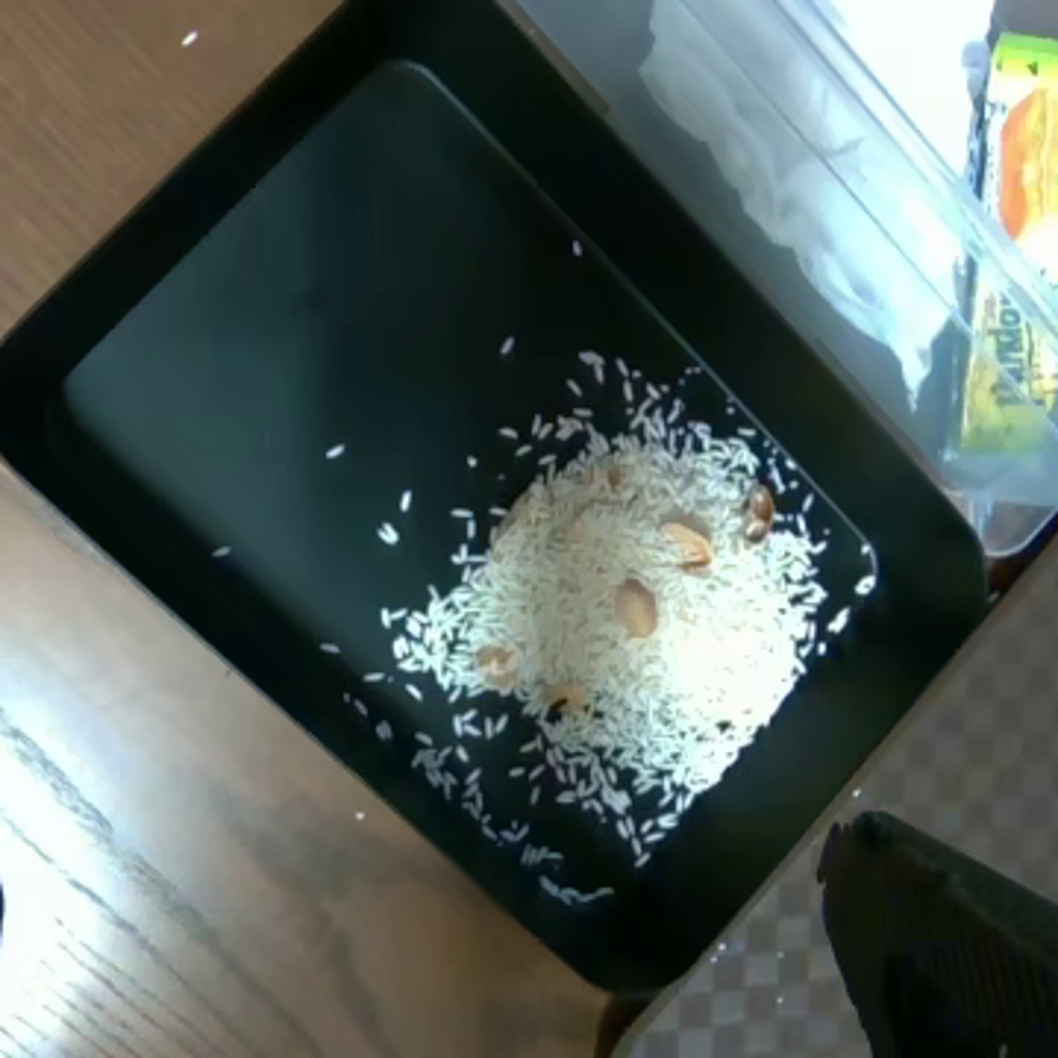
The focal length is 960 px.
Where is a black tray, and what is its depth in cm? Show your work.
Position in the image: (283, 321)
Edges: (180, 170), (846, 775)
Span in the image = √((846 − 180)² + (775 − 170)²) = 900 px
Real span ≈ 28.0 cm
Distance from the camera = focal length × real span ÷ span in the image = 960 × 28.0 ÷ 900 = 29.9 cm
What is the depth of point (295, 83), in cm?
27.0
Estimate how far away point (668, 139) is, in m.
0.281
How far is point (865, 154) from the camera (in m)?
0.255
